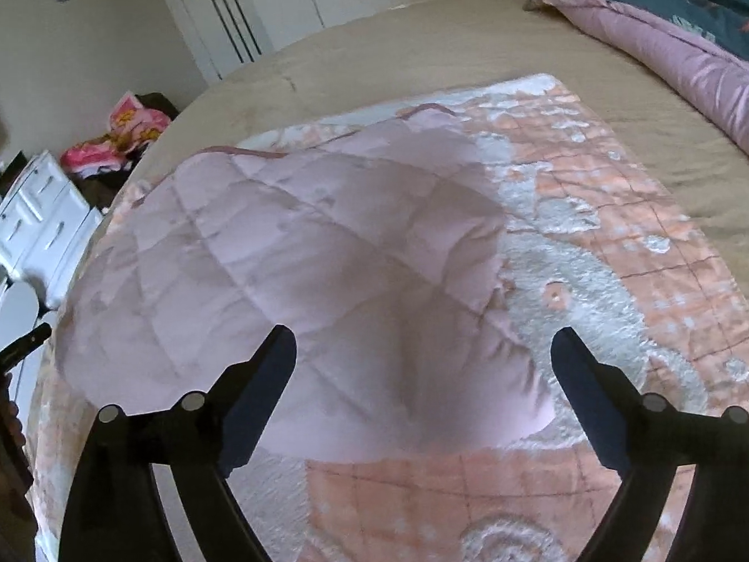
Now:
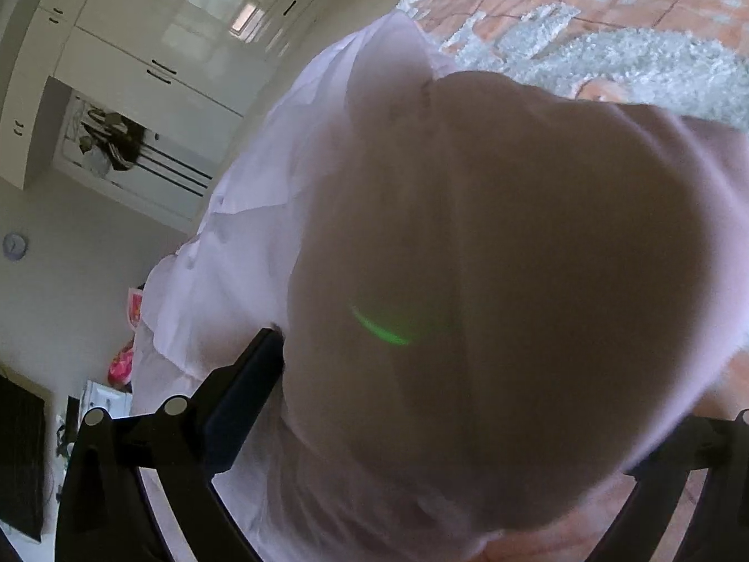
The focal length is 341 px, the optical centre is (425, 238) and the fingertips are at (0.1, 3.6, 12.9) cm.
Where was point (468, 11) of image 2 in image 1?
[545, 155]
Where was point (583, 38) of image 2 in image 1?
[583, 250]
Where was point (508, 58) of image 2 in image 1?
[537, 219]
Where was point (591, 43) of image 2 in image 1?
[583, 258]
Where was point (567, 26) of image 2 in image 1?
[583, 231]
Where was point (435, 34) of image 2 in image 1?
[513, 149]
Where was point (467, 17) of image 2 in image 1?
[540, 159]
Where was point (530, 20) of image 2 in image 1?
[570, 205]
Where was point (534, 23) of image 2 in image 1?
[570, 209]
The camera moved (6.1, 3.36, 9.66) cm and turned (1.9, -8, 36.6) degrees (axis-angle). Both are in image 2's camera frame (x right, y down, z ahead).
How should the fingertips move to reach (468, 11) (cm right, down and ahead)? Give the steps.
Same point in image 1: (545, 155)
Lens distortion: too large to triangulate
Depth by eye ≈ 23.8 cm
Right of the camera ≈ 3.7 cm
Down from the camera ≈ -19.1 cm
From the fingertips = (right, down, depth) - fingertips = (3.7, -19.1, 23.8) - (0.1, 3.6, 12.9) = (3.6, -22.7, 10.9) cm
Is that point where the fingertips would close? no
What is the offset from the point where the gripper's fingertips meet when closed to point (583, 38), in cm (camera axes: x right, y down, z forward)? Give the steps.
Same point in image 1: (583, 250)
Lens distortion: too large to triangulate
Depth by eye ≈ 14.3 cm
Right of the camera ≈ 8.4 cm
Down from the camera ≈ -10.6 cm
From the fingertips = (right, down, depth) - fingertips = (8.4, -10.6, 14.3) - (0.1, 3.6, 12.9) = (8.3, -14.2, 1.4) cm
Is that point where the fingertips would close? no
